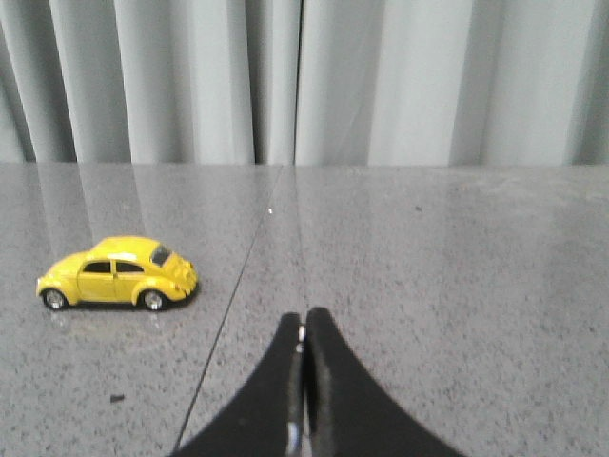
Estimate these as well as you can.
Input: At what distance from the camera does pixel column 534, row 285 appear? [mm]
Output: 355 mm
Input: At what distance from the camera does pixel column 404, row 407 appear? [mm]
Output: 238 mm
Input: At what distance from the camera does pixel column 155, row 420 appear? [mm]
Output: 232 mm
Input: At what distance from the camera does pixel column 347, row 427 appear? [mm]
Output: 66 mm
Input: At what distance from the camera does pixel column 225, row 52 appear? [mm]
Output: 644 mm
